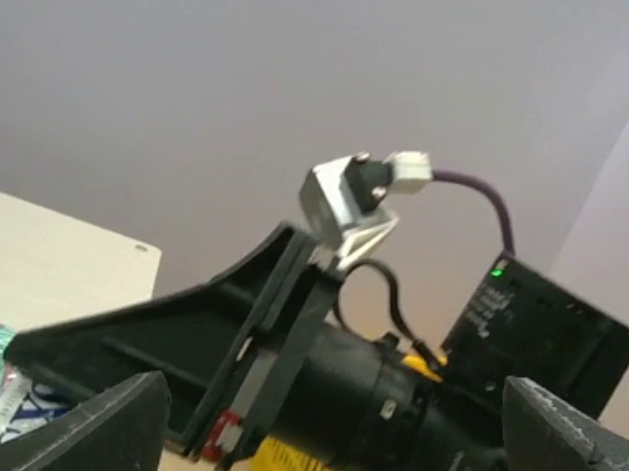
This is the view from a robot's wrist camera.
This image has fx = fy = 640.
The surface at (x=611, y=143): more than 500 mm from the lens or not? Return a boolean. true
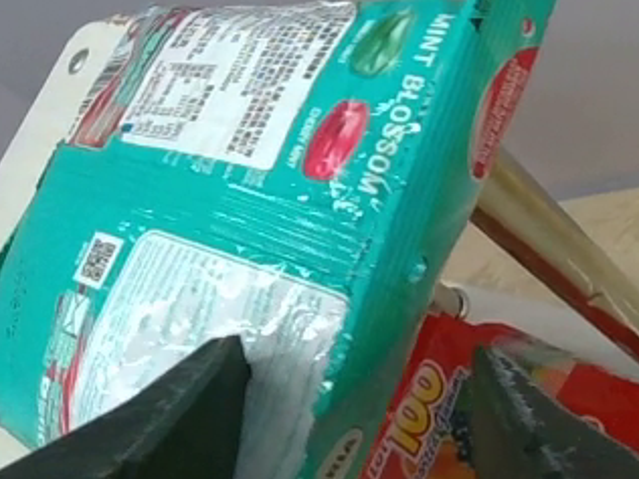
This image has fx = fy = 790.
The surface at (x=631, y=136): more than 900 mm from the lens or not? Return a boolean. false
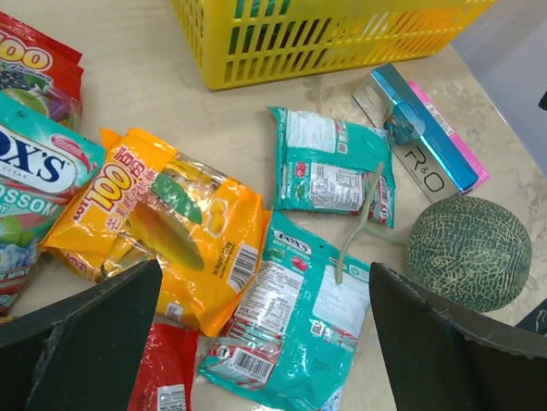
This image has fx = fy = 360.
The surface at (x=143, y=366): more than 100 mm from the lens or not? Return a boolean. true
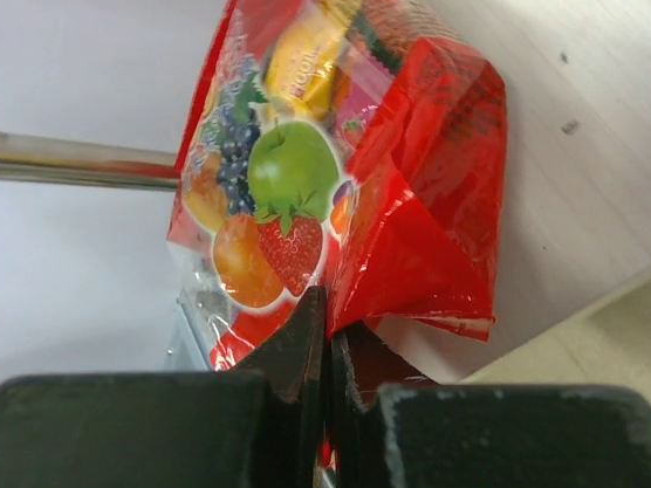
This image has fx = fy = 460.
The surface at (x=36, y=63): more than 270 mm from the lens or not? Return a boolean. true
